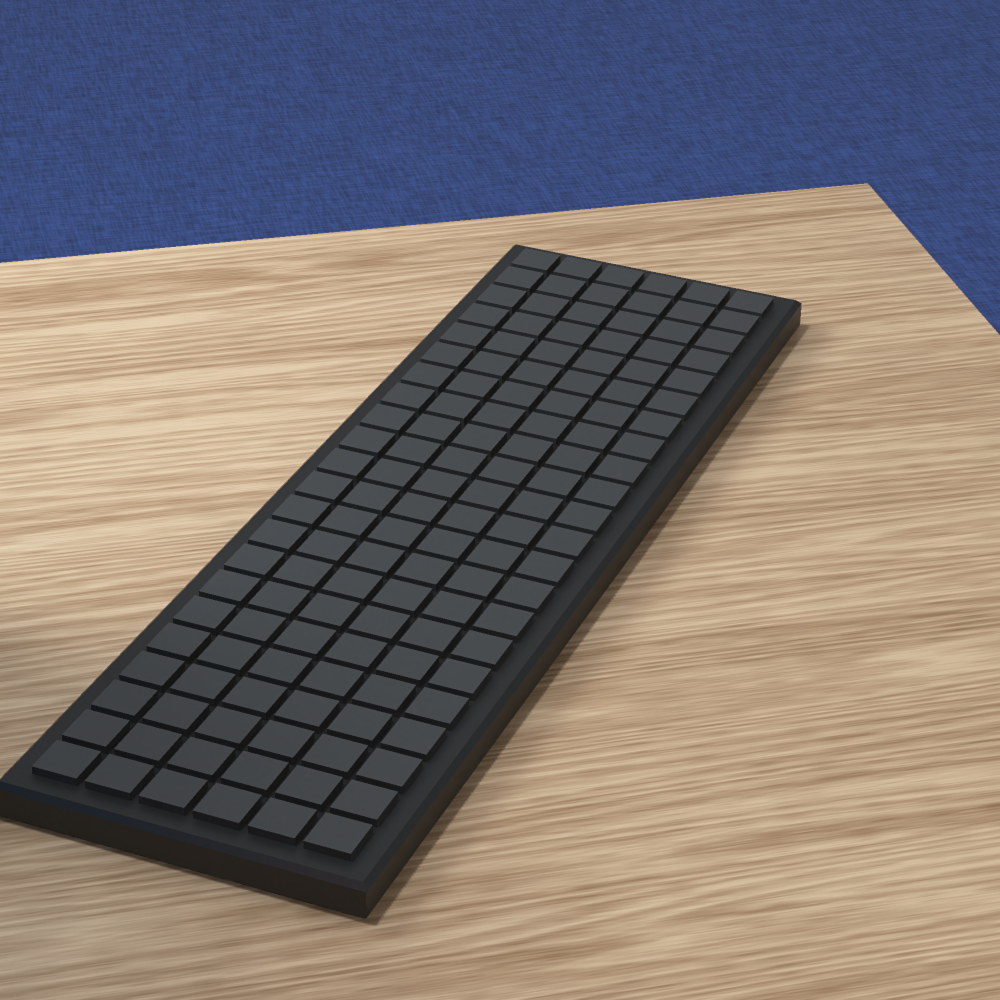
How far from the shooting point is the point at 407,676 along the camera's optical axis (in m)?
1.000

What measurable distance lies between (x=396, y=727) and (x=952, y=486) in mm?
283

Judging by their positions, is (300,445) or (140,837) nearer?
(140,837)

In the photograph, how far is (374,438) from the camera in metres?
1.138

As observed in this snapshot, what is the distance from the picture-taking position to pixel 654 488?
1117mm

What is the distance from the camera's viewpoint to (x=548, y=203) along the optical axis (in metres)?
3.068

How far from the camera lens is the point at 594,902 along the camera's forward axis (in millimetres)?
926

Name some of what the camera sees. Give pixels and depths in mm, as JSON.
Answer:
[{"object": "keyboard", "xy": [405, 584], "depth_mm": 1050}]

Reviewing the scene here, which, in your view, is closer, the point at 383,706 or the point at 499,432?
the point at 383,706

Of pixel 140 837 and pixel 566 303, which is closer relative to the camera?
pixel 140 837

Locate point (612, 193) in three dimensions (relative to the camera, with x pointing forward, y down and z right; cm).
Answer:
(309.3, -31.4, 11.5)

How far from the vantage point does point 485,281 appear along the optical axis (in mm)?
1262

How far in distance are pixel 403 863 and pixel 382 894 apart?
16 millimetres

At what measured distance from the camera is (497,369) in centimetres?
118.8

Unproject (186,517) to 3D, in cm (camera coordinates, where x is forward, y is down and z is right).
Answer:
(111.8, 0.6, -11.6)

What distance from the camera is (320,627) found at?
1025 mm

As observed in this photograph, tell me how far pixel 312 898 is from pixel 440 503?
0.219 meters

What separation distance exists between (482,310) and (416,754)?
0.313 meters
